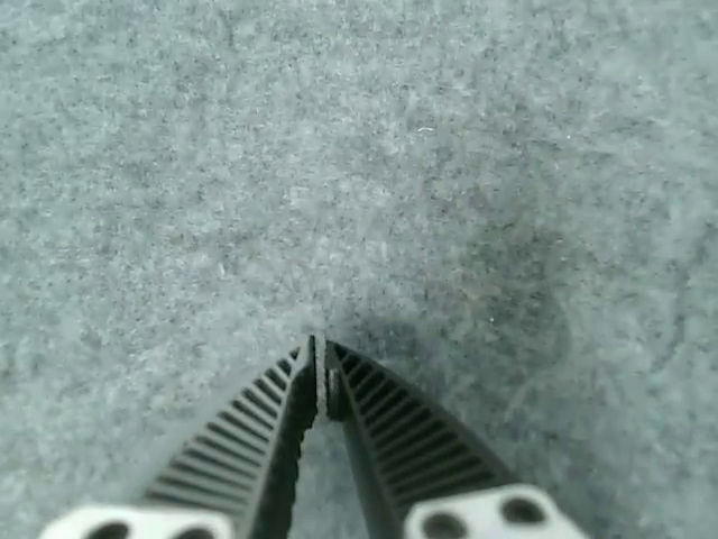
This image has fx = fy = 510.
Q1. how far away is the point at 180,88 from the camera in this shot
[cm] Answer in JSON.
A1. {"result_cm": 17.6}

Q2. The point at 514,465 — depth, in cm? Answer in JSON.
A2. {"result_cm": 14.5}

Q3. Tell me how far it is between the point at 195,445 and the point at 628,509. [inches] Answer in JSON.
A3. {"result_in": 4.8}

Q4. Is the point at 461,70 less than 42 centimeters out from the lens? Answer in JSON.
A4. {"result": true}

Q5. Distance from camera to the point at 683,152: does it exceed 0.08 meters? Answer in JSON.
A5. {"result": true}

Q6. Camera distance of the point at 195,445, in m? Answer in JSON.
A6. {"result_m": 0.091}

